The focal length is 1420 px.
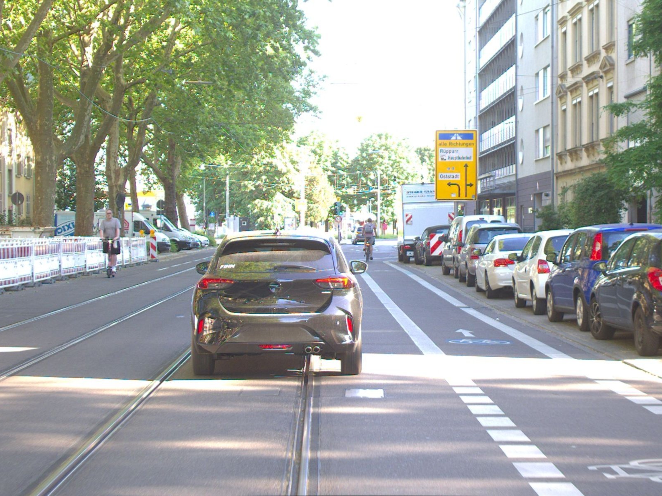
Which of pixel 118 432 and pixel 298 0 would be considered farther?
pixel 298 0

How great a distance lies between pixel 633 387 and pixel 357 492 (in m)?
5.81

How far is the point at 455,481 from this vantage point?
836 cm

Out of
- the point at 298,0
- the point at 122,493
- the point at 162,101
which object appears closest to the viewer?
the point at 122,493

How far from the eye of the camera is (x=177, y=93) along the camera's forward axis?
7664cm

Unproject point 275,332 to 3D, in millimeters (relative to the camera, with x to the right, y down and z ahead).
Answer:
(-513, 783, 13188)

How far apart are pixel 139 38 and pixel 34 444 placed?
56.6 metres

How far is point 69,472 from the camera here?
8.69 meters

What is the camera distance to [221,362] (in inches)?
535

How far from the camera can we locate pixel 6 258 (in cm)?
3244

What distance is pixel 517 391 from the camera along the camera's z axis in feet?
42.3

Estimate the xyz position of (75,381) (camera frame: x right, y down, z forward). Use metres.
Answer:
(-2.46, 1.28, 13.65)

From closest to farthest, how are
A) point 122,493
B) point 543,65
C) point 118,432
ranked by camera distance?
point 122,493
point 118,432
point 543,65

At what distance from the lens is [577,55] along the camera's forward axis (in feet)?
203

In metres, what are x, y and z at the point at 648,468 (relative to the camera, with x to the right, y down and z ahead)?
(1.99, 1.38, 8.87)

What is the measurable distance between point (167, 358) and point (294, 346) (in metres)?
3.15

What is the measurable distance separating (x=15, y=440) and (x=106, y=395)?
2.59 metres

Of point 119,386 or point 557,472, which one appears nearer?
point 557,472

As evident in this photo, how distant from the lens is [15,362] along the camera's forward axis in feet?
50.1

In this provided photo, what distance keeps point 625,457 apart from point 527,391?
12.2ft

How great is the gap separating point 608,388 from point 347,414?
10.2 feet

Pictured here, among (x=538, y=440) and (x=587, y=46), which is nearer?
(x=538, y=440)

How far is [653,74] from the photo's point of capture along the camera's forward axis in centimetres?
4630
